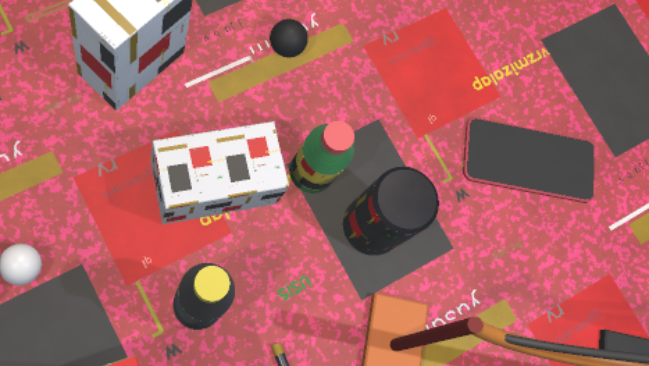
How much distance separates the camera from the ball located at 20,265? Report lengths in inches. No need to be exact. 31 inches.
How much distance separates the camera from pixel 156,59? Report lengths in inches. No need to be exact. 33 inches.
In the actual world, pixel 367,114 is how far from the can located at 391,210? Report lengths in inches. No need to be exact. 7 inches.
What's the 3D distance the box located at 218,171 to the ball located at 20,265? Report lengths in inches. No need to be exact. 8 inches.
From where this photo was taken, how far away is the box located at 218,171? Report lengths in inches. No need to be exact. 32 inches.
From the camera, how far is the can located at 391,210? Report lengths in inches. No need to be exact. 31 inches.
